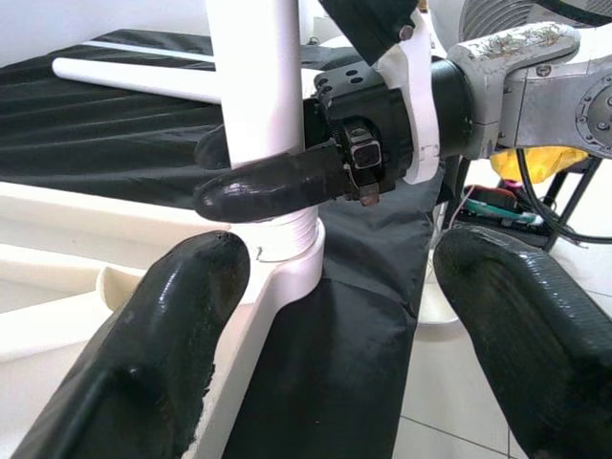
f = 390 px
Compare the point at 332,346 with the point at 550,115: which one is closer to the camera?
The point at 550,115
I'd like to know how much farther the point at 237,277 is than the point at 592,342 from where the camera is.
Around 3.9 cm
Estimate depth: the point at 240,111.
Around 15.6 cm
